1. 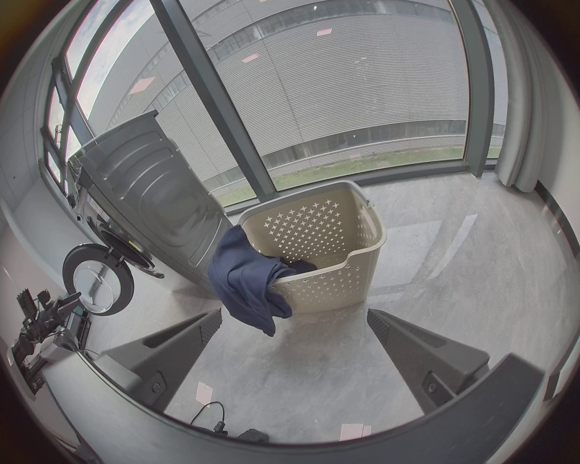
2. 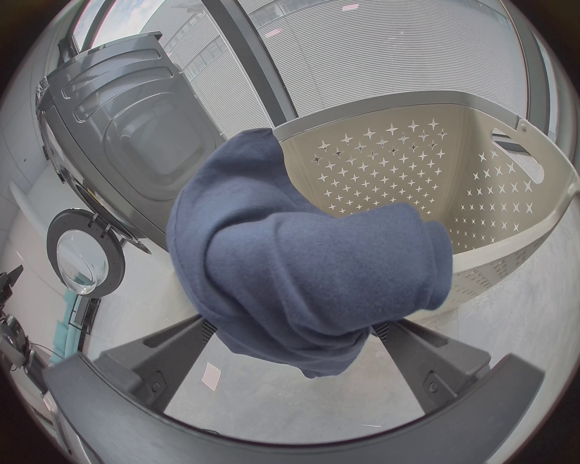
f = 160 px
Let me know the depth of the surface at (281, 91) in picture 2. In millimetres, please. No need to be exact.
About 564 mm from the camera.
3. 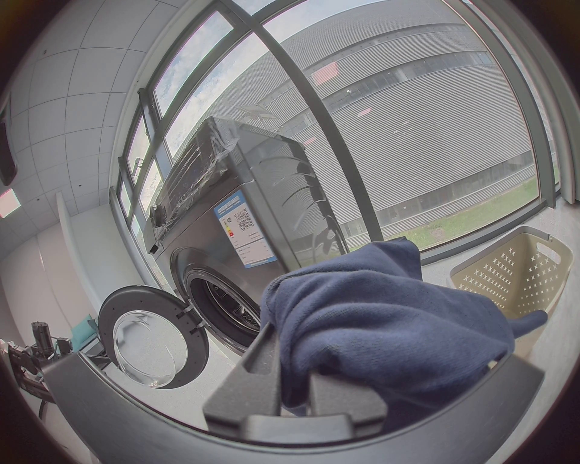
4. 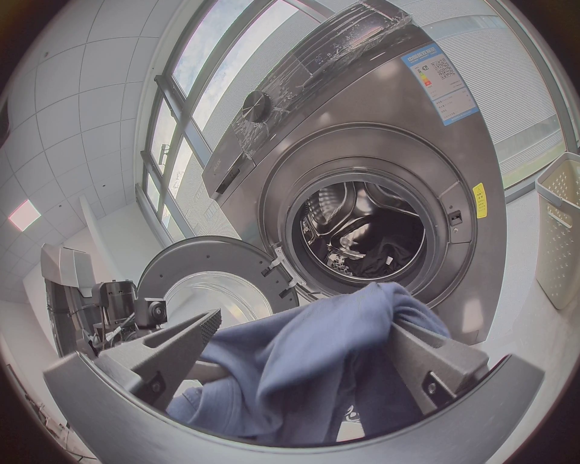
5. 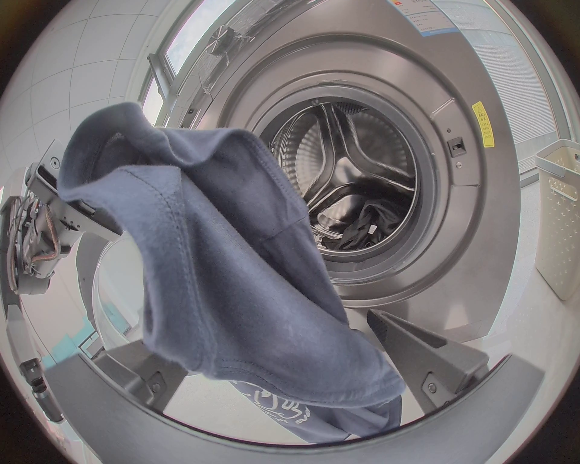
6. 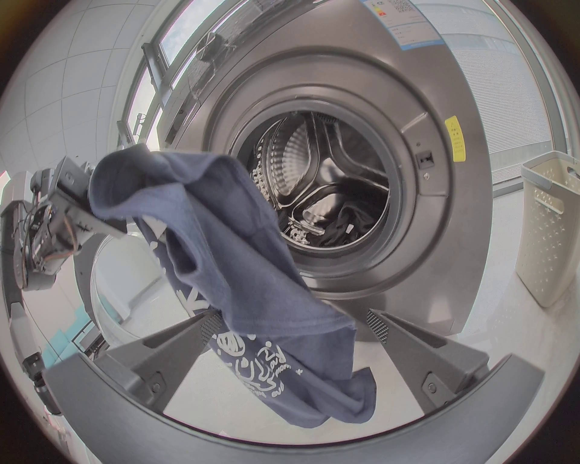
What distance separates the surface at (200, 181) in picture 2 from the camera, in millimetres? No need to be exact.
110 mm or so.
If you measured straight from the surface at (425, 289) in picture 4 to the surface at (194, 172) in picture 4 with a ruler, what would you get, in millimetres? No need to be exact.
My estimate is 2118 mm.
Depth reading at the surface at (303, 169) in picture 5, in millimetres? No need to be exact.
About 526 mm from the camera.
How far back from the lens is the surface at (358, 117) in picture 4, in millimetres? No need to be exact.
Roughly 181 mm.
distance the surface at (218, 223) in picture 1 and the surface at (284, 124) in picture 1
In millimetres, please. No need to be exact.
Somewhere around 664 mm.
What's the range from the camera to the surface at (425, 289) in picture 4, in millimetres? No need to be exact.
I'd say 249 mm.
